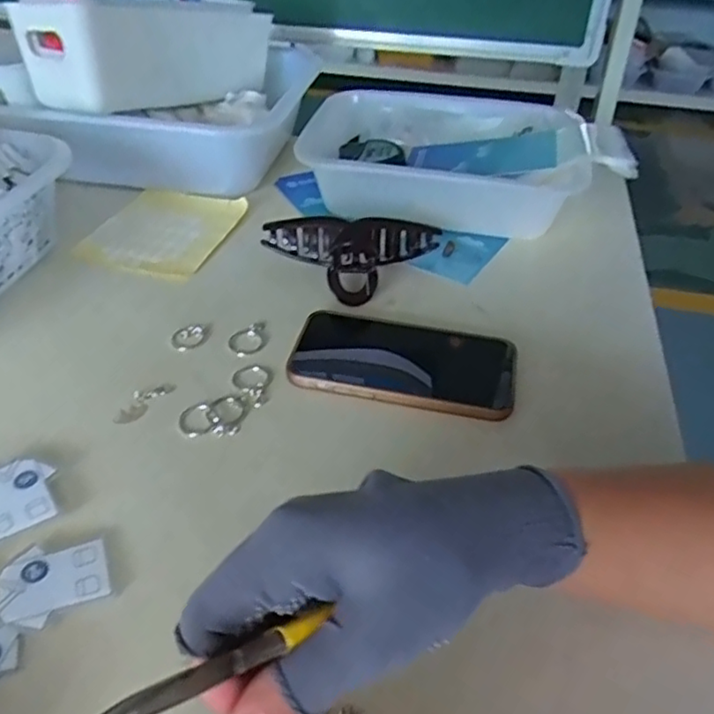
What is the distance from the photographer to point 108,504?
351mm

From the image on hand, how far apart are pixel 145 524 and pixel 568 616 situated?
0.214 meters

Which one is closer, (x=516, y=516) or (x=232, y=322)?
(x=516, y=516)

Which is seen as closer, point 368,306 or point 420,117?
point 368,306

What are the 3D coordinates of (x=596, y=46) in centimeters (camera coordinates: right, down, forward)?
(31.4, -40.8, 85.2)

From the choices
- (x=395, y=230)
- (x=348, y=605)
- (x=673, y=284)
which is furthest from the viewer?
(x=673, y=284)

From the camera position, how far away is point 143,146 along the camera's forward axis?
1.949 feet

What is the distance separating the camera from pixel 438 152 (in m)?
0.628

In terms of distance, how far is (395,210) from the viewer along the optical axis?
0.587 metres

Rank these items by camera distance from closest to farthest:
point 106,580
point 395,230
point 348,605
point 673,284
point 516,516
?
point 348,605 → point 516,516 → point 106,580 → point 395,230 → point 673,284

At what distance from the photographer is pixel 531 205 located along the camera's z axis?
54.2cm

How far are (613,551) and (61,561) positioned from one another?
260 mm

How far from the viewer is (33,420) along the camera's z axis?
15.46 inches

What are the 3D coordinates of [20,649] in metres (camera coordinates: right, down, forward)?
(-0.149, 0.130, 0.288)

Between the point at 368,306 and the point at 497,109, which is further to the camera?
the point at 497,109

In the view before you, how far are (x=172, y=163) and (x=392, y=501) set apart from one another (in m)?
0.482

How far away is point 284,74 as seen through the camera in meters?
0.738

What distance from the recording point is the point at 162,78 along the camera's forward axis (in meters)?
0.624

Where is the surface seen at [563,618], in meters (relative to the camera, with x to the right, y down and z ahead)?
(0.089, 0.113, 0.280)

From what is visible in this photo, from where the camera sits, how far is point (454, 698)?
26.9 centimetres

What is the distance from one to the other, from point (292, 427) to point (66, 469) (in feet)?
0.426

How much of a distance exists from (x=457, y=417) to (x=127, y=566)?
0.207m

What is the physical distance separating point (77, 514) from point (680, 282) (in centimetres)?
249.1
